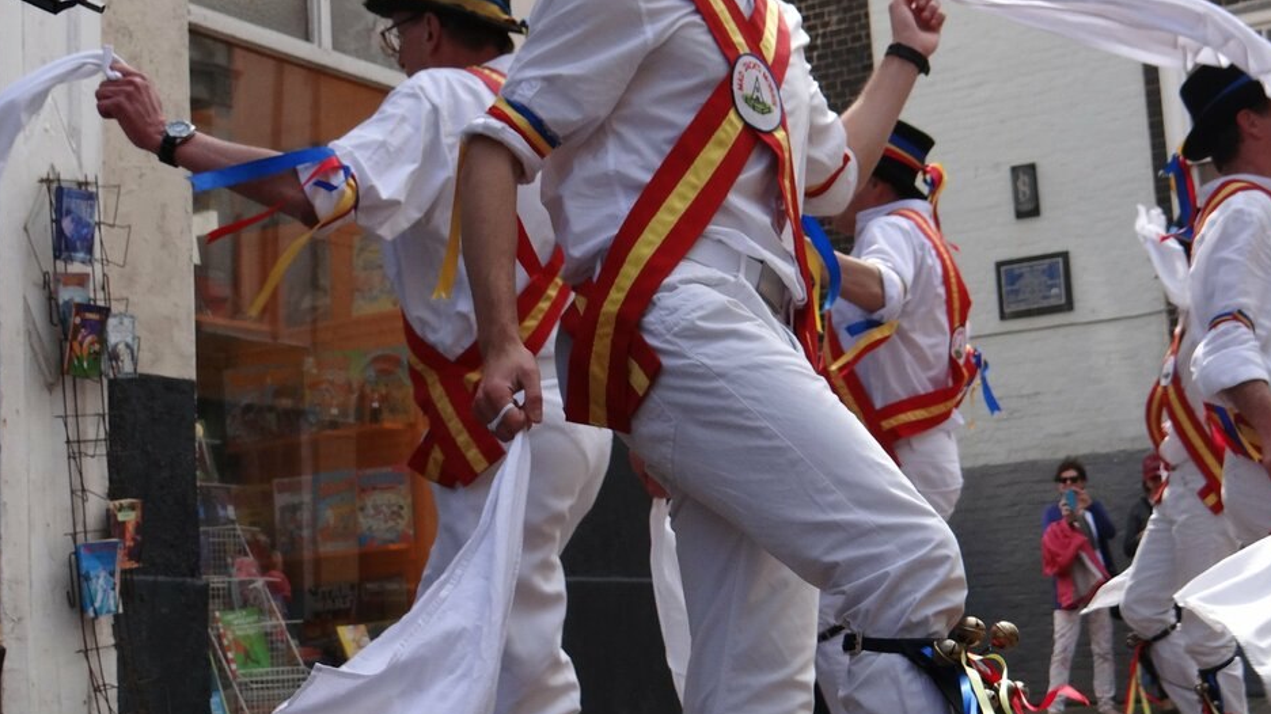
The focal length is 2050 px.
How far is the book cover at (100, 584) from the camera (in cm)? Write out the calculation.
Endpoints: (97, 540), (97, 619)
Real span: about 24.6 cm
Apparent span = 619 - 540 = 79 px
Depth = focal length * real span / apparent span = 2050 * 24.6 / 79 = 638.4 cm
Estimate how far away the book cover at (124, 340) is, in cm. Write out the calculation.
Endpoints: (122, 311), (122, 377)
Real span: about 21.6 cm
Apparent span = 377 - 311 = 66 px
Depth = focal length * real span / apparent span = 2050 * 21.6 / 66 = 670.9 cm
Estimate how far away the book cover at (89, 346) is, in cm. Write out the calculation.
Endpoints: (88, 302), (82, 379)
Real span: about 24.5 cm
Apparent span = sqrt((88 - 82)^2 + (379 - 302)^2) = 77 px
Depth = focal length * real span / apparent span = 2050 * 24.5 / 77 = 652.3 cm
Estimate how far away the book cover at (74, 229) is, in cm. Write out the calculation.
Endpoints: (74, 184), (74, 263)
Real span: about 25.1 cm
Apparent span = 263 - 184 = 79 px
Depth = focal length * real span / apparent span = 2050 * 25.1 / 79 = 651.3 cm
